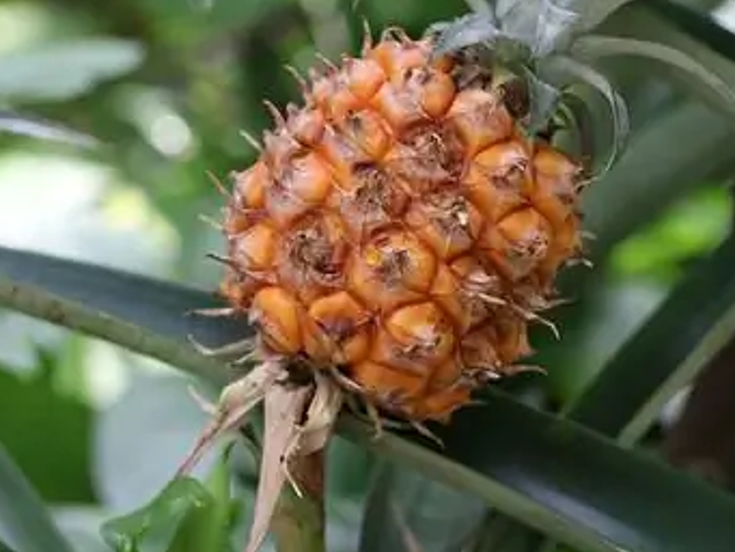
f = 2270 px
Before I pick it up, is the pineapple at [399, 227] wider than 5 centimetres? (yes/no)
Answer:
yes
